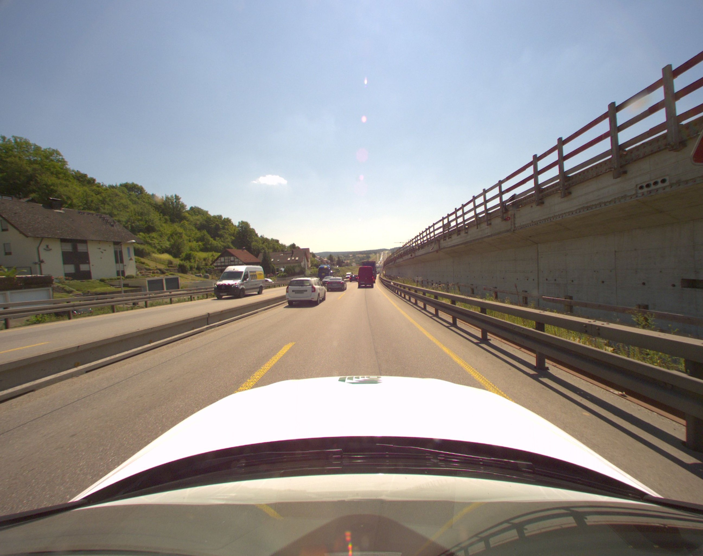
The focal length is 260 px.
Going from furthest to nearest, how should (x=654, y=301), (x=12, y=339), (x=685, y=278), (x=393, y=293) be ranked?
1. (x=393, y=293)
2. (x=12, y=339)
3. (x=654, y=301)
4. (x=685, y=278)

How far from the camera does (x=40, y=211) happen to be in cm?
3470

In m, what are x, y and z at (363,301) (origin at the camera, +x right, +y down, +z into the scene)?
(0.41, 1.52, 16.38)

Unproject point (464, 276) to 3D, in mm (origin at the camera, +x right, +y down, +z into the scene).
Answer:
(7668, 16, 18722)

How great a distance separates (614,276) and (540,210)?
2.90 metres

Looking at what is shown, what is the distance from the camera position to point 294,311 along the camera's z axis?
39.3 ft

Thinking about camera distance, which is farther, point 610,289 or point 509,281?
point 509,281

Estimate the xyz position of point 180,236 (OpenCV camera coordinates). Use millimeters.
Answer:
(-49347, -11200, 73809)

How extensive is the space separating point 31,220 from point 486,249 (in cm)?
5066

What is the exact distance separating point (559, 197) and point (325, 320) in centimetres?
844

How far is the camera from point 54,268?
3272 centimetres

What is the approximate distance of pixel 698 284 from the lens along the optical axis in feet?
19.6

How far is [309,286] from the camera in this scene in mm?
13445

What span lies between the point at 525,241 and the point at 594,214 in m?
4.02

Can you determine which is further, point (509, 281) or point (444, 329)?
point (509, 281)

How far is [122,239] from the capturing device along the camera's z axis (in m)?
41.1

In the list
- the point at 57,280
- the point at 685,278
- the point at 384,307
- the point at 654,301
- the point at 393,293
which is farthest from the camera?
the point at 57,280

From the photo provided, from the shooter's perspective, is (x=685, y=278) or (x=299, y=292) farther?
(x=299, y=292)

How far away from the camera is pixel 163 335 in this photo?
6.28 m

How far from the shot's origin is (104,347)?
15.9 ft

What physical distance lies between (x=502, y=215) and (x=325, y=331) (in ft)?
29.1

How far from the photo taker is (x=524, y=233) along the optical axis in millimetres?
10370

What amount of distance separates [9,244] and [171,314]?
38.7 meters
